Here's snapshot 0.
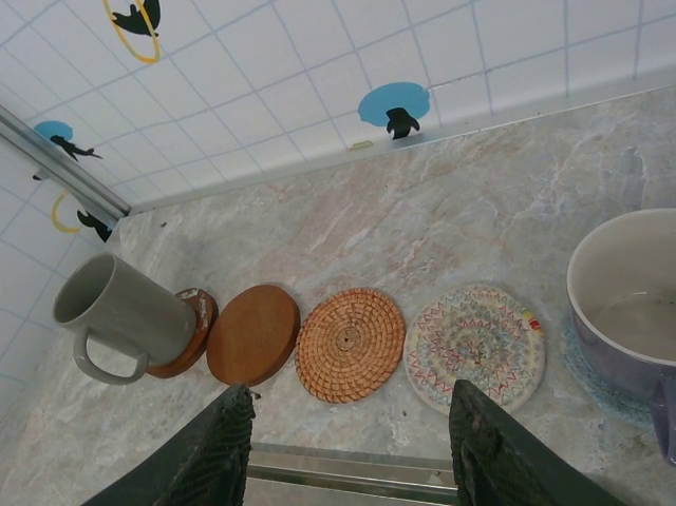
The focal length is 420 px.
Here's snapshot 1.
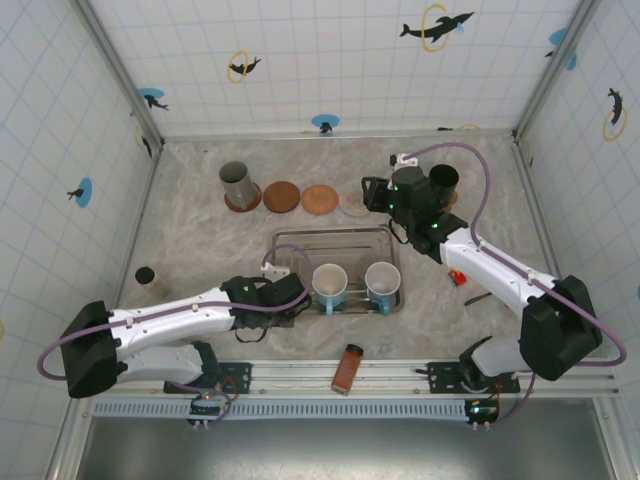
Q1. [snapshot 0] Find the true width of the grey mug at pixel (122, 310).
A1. about 13.2 cm

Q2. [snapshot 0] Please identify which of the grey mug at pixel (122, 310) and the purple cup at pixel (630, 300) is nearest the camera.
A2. the purple cup

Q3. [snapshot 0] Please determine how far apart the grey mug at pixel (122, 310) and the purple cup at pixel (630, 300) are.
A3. about 41.4 cm

